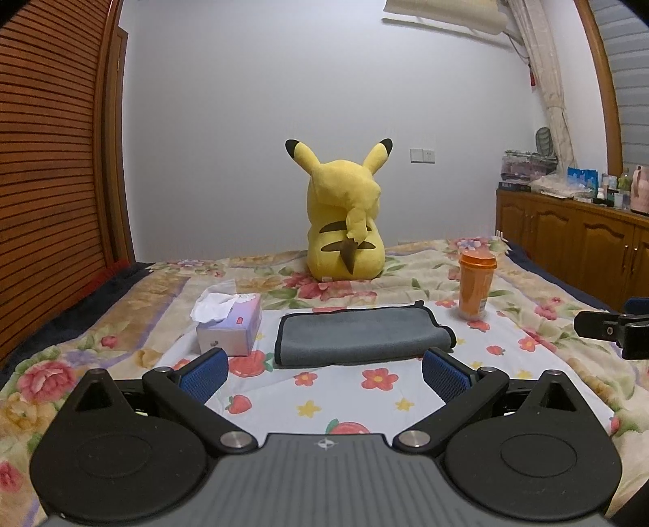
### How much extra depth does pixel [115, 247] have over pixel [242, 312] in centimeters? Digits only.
31.4

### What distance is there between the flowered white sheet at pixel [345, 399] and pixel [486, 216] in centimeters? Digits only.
197.6

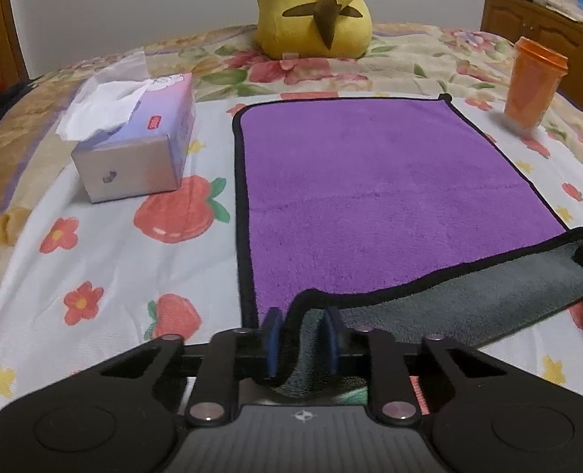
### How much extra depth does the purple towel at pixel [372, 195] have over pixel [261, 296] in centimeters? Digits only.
6.2

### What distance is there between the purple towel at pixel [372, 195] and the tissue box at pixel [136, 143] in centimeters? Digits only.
18.9

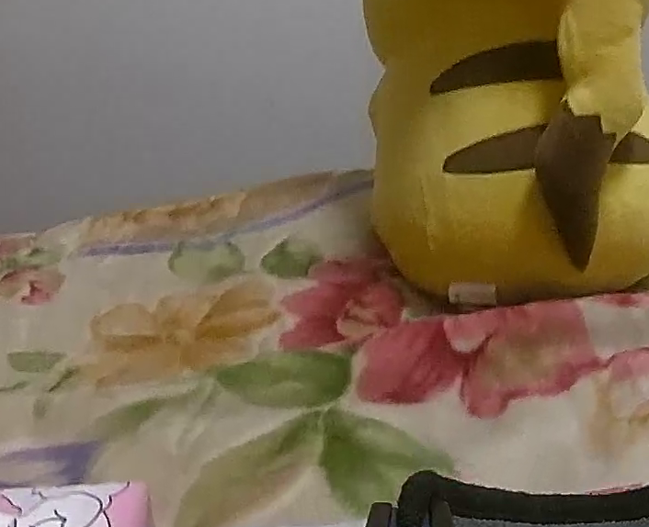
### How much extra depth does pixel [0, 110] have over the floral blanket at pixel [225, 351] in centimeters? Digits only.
93.6

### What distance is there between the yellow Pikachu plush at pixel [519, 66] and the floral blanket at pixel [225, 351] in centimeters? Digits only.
26.4

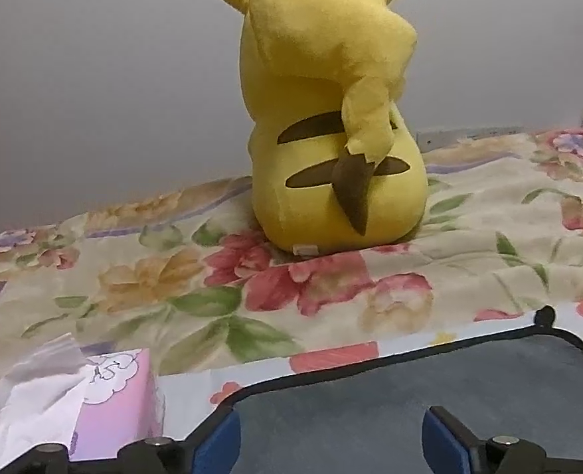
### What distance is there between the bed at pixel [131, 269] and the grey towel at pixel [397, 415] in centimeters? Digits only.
45.9

